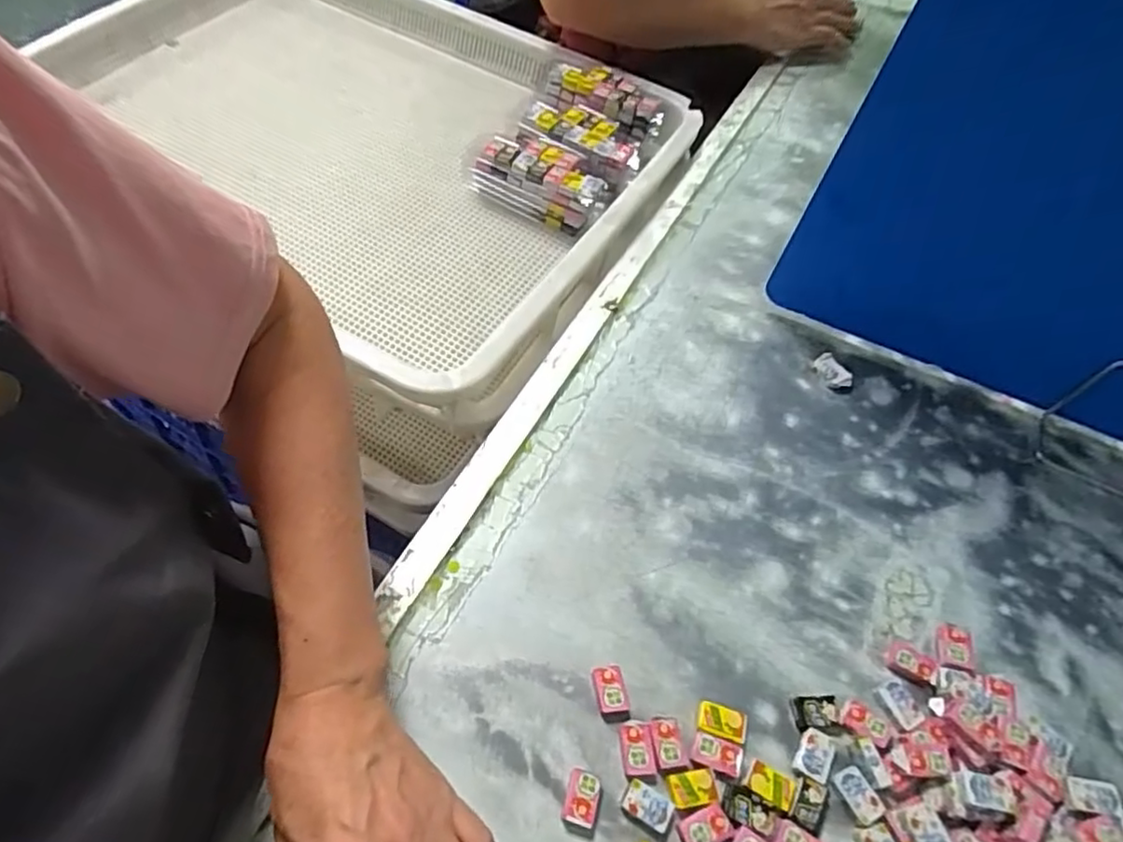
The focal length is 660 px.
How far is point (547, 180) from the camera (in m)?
0.603
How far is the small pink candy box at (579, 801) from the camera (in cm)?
35.7
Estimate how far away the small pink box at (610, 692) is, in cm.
38.4
